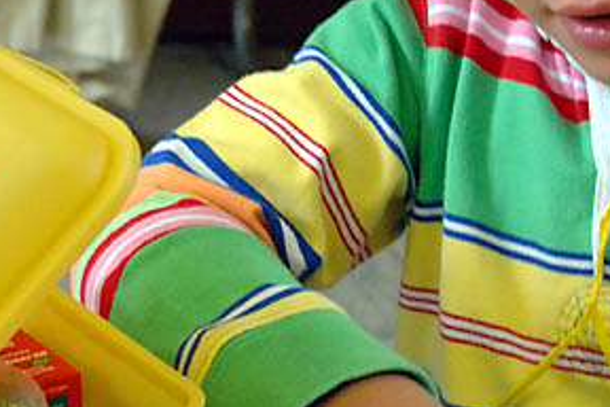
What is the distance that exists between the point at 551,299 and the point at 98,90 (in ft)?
4.51

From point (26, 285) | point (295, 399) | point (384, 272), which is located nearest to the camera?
point (26, 285)

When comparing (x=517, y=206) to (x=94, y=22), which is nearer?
(x=517, y=206)

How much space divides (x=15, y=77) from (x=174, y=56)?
7.34ft

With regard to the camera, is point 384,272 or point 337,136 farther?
point 384,272

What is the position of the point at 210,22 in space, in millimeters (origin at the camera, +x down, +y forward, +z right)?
(-327, 2842, -170)

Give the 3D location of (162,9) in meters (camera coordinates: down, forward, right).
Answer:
(-0.26, 2.13, -0.19)

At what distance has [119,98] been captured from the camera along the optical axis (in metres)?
2.14

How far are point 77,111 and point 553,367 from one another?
0.41m

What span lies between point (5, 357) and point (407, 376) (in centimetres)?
15

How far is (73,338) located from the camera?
58 centimetres

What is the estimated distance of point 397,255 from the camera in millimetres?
2131

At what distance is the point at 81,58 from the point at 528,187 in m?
1.34

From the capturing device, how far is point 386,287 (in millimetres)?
2009

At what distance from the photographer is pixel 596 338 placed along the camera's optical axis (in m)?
0.81

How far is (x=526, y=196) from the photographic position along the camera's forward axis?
0.83 m

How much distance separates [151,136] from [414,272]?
56.3 inches

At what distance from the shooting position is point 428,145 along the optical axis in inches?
33.5

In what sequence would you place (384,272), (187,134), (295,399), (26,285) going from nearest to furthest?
(26,285) → (295,399) → (187,134) → (384,272)

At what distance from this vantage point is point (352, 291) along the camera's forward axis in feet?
6.51

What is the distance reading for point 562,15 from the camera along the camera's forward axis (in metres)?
0.69

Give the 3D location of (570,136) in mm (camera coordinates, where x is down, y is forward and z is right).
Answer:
(-35, 818, 139)

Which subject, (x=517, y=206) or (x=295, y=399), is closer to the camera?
(x=295, y=399)
